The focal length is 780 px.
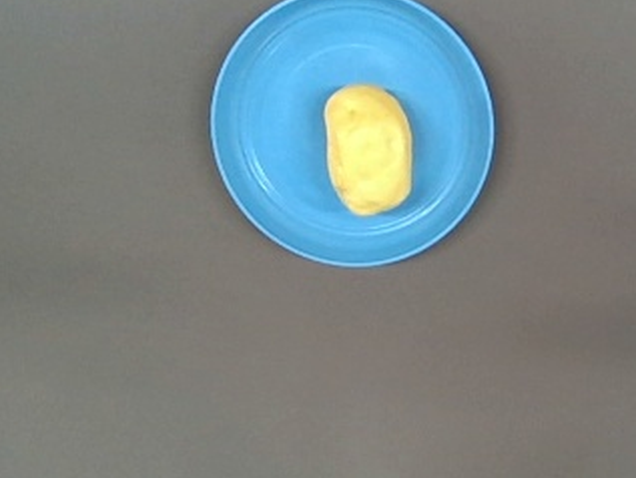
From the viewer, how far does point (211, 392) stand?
65.5 centimetres

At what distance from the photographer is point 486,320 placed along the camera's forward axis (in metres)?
0.597

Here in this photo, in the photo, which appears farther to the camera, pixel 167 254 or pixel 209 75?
pixel 167 254

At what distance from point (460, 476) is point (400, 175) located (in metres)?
0.274

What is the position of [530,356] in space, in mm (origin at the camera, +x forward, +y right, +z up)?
(599, 168, -93)

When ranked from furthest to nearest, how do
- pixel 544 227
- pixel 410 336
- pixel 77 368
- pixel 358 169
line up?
pixel 77 368, pixel 410 336, pixel 544 227, pixel 358 169

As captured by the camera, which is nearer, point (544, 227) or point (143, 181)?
point (544, 227)

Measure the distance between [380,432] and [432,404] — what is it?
0.051 m

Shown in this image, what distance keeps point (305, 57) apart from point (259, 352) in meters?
0.237

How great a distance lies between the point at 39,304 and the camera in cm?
65.7

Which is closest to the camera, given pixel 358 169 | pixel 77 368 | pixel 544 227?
pixel 358 169

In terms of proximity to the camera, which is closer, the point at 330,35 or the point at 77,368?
the point at 330,35

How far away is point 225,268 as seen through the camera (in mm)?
621

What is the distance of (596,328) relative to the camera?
1.913ft

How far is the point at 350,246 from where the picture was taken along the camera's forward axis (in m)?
0.583

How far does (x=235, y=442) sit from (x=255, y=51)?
32.2 centimetres

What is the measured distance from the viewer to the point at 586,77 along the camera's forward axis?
53.1cm

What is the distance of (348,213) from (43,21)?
25.8 centimetres

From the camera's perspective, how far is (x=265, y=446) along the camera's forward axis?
2.173 ft

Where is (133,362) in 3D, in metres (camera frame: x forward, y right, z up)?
(0.659, -0.147, -0.100)

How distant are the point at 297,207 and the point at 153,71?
143 millimetres

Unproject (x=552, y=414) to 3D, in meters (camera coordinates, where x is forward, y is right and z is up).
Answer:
(0.611, 0.190, -0.143)

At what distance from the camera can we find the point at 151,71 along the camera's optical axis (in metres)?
0.586
